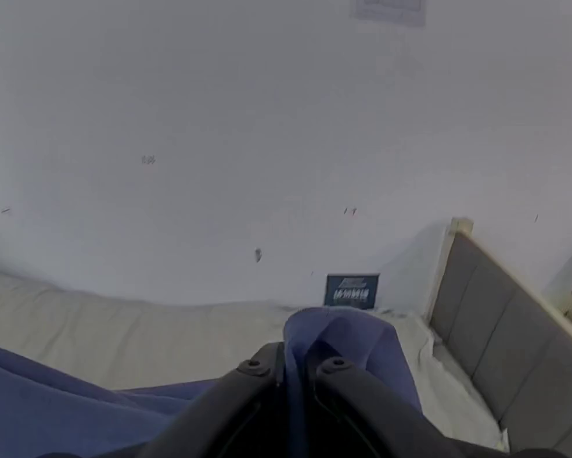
Query: What's the distance from my viewpoint to point (526,285), in millimeters?
Result: 596 mm
Query: How far does the camera sit from point (525,271), in millimeters?
Result: 1090 mm
Query: Given point (566,242) and point (178,102), return the one closer to the camera.
Result: point (178,102)
Query: How far from point (526,285) is point (75,211), in millimeters?
Result: 1294 mm
